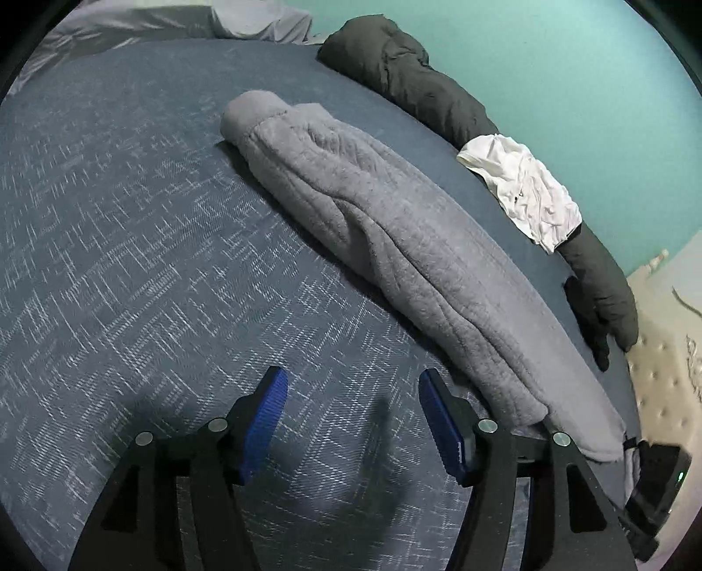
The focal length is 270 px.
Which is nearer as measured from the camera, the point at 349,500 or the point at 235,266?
the point at 349,500

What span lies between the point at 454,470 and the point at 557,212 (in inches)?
37.53

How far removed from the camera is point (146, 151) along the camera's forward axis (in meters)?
0.134

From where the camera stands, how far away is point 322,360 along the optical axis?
143 millimetres

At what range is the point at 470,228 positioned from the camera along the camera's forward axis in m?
0.303

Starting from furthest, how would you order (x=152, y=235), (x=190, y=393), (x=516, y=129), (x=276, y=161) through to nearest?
(x=516, y=129)
(x=276, y=161)
(x=152, y=235)
(x=190, y=393)

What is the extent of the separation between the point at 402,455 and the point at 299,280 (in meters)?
0.123

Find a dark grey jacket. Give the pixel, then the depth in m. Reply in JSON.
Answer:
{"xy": [421, 84], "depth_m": 0.561}

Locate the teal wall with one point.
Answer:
[571, 66]

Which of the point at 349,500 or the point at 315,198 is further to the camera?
the point at 315,198

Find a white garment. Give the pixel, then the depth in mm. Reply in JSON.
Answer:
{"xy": [527, 189], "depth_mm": 621}

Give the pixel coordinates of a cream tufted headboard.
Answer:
[667, 378]

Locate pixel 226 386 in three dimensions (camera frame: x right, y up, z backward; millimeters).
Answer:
(-56, -39, -106)

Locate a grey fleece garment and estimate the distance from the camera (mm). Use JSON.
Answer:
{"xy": [395, 246], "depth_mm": 160}

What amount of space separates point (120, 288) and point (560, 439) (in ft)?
0.630

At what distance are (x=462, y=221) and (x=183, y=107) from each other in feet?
1.110

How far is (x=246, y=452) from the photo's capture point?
0.075 meters

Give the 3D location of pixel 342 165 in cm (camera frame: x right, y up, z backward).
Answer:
(-0.6, 8.6, -16.0)

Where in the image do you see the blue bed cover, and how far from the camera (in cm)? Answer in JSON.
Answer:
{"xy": [132, 246], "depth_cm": 10.6}

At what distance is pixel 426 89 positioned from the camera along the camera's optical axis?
0.568m

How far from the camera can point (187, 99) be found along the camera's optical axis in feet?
0.614

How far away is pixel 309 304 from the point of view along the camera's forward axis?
0.156 m

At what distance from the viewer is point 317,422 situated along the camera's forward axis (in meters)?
0.123
